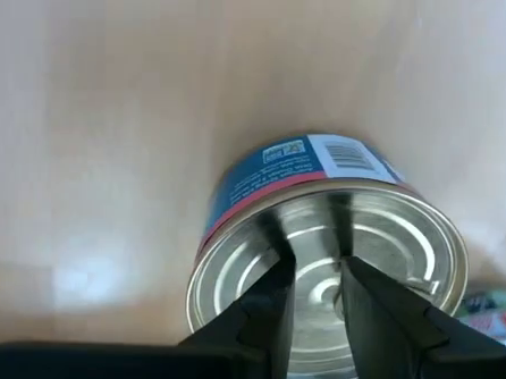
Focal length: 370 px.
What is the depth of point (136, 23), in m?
0.097
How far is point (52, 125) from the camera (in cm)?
11.2
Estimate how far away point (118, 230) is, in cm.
13.7
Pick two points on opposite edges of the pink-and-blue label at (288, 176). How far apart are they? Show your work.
True span ≈ 5.3 cm
Edge pixels: (213, 199), (374, 151)
Apparent span = √((374 - 213)² + (199 - 151)²) = 168 px
